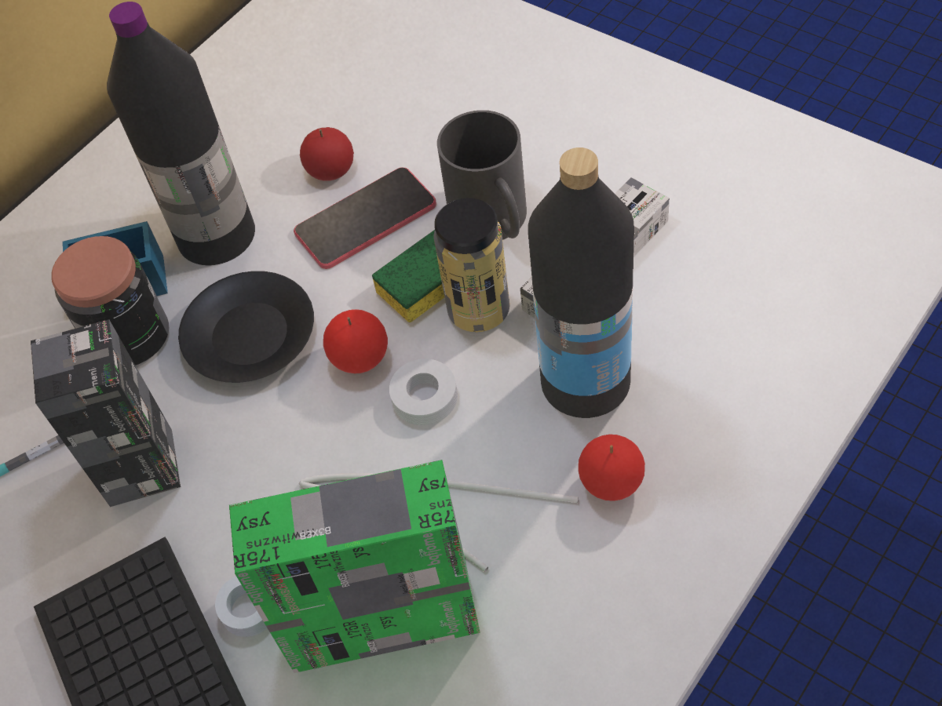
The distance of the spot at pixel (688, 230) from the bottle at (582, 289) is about thirty-three centimetres.
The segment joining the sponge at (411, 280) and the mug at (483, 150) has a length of seventeen centimetres.
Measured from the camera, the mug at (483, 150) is one hundred thirty-three centimetres away.
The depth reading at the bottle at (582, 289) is one hundred three centimetres.
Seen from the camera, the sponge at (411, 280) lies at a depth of one hundred twenty-seven centimetres.
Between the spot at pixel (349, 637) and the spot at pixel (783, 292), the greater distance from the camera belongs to the spot at pixel (783, 292).
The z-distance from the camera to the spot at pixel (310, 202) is one hundred thirty-eight centimetres.
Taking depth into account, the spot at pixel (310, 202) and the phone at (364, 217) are seven centimetres apart.
